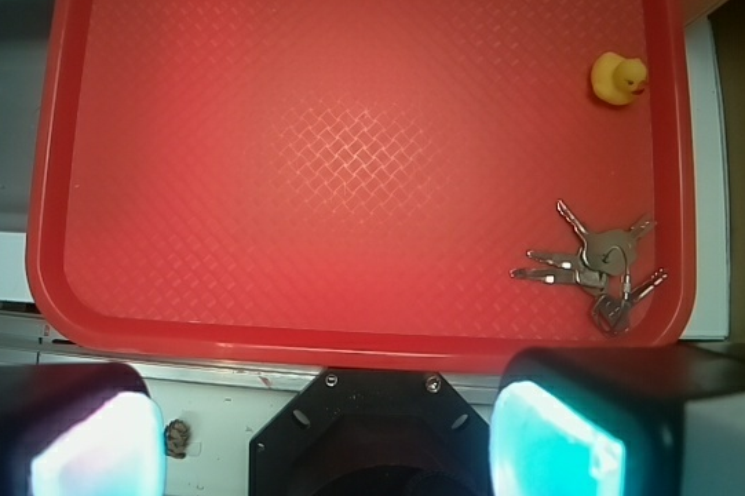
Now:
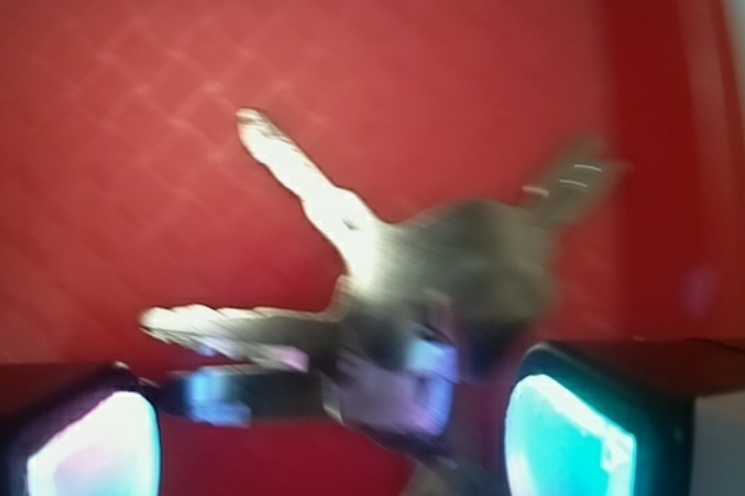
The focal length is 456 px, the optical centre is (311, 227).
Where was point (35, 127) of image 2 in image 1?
[501, 197]
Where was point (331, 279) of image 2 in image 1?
[576, 244]
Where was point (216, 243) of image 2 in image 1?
[546, 232]
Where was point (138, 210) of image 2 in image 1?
[526, 221]
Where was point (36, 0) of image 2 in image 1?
[501, 163]
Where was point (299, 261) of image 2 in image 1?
[567, 239]
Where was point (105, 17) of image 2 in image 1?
[520, 170]
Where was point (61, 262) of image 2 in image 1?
[505, 233]
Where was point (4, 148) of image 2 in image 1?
[492, 201]
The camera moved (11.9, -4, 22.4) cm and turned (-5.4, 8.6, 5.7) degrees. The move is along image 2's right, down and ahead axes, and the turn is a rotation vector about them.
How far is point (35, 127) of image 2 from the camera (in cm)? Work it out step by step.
Match in image 1: (501, 197)
Lens distortion: too large to triangulate
Depth ~ 7.3 cm
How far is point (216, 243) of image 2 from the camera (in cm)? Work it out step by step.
Match in image 1: (546, 232)
Lens distortion: small
With the camera's turn undone = (546, 232) rotated by (5.4, -8.6, -5.7) degrees = (463, 171)
Disparity in x = 463 - 216 = 247 px
Pixels from centre = 463 - 311 = 152 px
Depth = (focal length * move right - pixels from centre * move ahead) / disparity = (456 * 11.9 - 152 * 22.4) / 247 = (5426.4 - 3404.8) / 247 = 2021.6 / 247 = 8.2 cm
